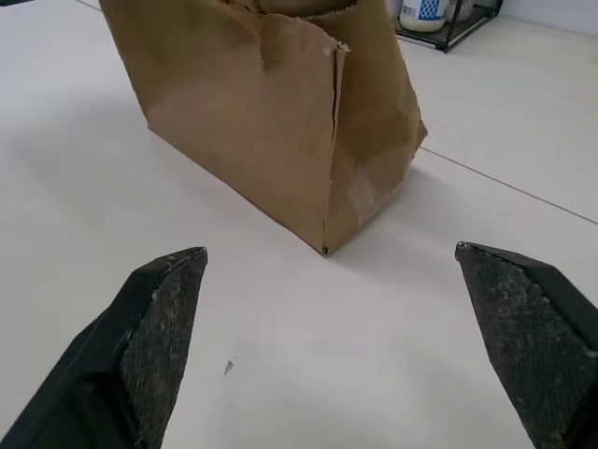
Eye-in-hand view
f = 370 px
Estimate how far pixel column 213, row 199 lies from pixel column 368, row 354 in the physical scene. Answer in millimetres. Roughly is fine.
147
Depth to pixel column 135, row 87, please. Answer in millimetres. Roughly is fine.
279
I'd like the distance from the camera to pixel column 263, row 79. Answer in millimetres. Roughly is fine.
180
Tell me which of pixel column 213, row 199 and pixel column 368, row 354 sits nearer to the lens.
pixel column 368, row 354
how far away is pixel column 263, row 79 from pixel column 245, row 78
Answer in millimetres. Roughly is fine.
15
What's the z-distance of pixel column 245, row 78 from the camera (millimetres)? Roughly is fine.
190
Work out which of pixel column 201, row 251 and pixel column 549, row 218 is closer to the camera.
pixel column 201, row 251
